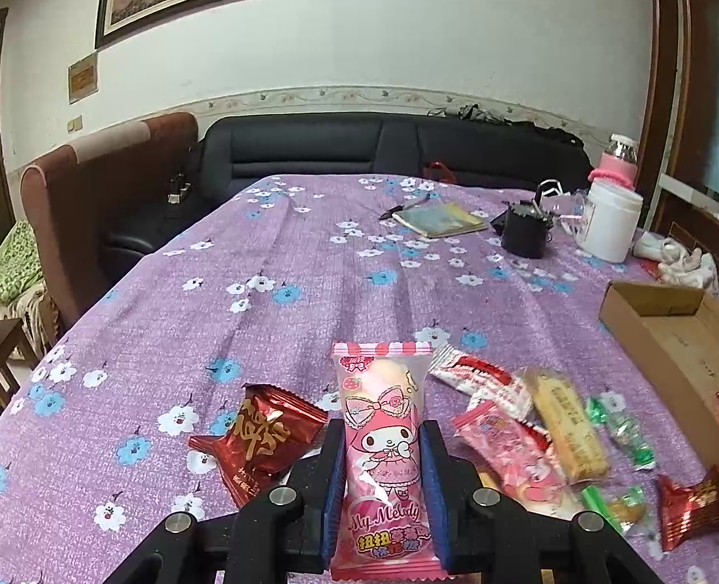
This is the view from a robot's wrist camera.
Question: For this photo, is point x=480, y=215 or point x=518, y=276 closer to the camera?
Answer: Point x=518, y=276

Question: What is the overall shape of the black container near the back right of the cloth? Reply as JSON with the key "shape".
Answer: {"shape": "cylindrical"}

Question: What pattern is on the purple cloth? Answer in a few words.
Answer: White and blue flowers

Question: What's the additional depth of the black cup at x=525, y=228 compared with point x=368, y=474?
Answer: 27.8 centimeters

Question: Tell me: the pink bottle at x=617, y=164 or the purple flowered tablecloth at x=295, y=286, which is nearer the camera?
Answer: The purple flowered tablecloth

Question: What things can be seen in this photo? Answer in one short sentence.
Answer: There are wrapped snacks, a cardboard box, a black container, a white jar, a pink bottle, a book or notebook, a black sofa and a purple cloth.

Question: The dark red packet at x=255, y=443 vs the notebook at x=439, y=221: is the first one nearer the camera? Yes or no?
Answer: Yes

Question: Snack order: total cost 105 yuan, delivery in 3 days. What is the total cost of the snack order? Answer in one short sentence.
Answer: The snack order costs 105 yuan in total.

